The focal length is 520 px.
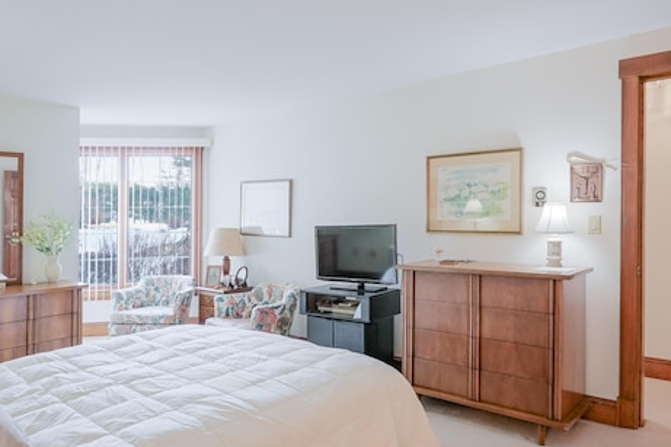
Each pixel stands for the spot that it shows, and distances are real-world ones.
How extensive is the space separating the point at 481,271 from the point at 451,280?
0.80 ft

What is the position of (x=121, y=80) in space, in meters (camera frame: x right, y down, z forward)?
(-1.75, -1.16, 4.19)

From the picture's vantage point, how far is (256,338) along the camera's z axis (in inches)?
113

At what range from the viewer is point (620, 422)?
338cm

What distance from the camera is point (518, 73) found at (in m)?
3.85

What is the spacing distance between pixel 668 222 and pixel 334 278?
2919 mm

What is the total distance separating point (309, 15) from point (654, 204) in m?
3.51

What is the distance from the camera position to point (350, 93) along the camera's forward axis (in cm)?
483

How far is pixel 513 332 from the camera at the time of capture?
10.7ft

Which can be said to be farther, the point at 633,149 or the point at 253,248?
the point at 253,248

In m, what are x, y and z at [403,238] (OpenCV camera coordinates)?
(0.59, 0.13, 4.50)

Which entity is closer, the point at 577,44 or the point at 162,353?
the point at 162,353

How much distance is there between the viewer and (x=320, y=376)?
85.6 inches

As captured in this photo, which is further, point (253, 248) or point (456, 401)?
point (253, 248)

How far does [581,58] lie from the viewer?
11.7 ft

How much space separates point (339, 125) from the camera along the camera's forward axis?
197 inches

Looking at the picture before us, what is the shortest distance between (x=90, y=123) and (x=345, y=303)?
379 centimetres

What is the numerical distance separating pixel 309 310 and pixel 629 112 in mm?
2803

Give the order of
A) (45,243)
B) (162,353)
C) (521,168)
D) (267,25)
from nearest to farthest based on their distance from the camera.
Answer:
(162,353) < (267,25) < (521,168) < (45,243)

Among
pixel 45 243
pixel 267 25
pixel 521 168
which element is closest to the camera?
pixel 267 25

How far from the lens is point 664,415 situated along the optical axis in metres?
3.61

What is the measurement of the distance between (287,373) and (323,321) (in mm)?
2119

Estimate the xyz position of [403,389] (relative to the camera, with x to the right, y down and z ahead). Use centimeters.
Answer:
(31, 75, 233)
